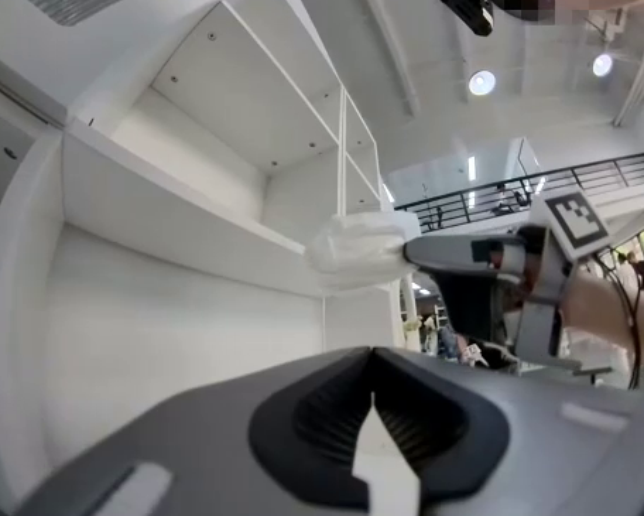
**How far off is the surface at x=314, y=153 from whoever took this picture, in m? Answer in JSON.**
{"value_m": 0.52}

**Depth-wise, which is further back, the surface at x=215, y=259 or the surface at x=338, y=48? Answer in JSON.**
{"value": "surface at x=338, y=48"}

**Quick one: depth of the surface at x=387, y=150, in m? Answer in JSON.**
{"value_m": 4.28}

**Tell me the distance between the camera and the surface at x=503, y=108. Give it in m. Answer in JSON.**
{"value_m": 2.58}

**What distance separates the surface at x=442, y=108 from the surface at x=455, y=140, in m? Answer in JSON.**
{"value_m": 0.75}

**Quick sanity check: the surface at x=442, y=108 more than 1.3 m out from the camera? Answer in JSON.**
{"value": true}

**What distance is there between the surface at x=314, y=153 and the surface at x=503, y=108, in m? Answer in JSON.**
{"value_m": 4.76}

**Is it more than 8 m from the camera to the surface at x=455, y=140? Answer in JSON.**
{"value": false}

